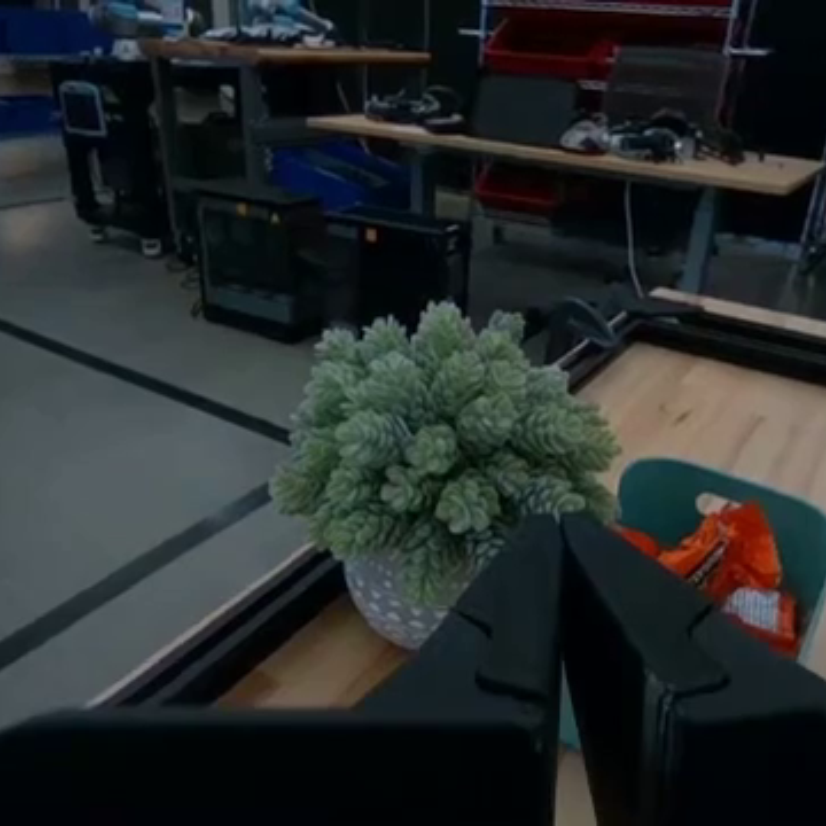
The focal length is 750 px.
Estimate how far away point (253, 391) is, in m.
2.466
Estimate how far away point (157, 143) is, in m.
3.570
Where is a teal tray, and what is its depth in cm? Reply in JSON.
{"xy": [666, 482], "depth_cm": 38.2}
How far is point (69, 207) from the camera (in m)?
4.532
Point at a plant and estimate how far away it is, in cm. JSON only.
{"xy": [446, 439], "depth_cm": 27.3}
